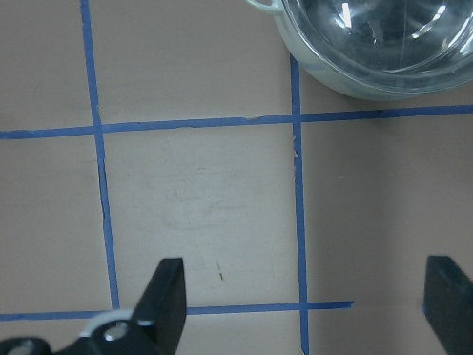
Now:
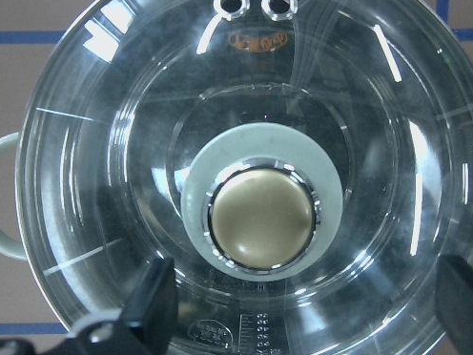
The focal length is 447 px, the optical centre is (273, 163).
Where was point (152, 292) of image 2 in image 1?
on the gripper
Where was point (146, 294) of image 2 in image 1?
on the gripper
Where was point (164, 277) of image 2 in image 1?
on the gripper
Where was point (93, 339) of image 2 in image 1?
on the gripper
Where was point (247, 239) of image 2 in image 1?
out of view
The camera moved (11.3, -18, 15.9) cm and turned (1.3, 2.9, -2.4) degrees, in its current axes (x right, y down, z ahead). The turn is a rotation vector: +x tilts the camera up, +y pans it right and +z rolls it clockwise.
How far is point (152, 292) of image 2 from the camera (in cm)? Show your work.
In image 1: it moves with the camera, so can't triangulate
Estimated depth ≈ 12.1 cm
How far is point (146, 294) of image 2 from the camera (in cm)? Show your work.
In image 1: it moves with the camera, so can't triangulate
Estimated depth ≈ 12.0 cm
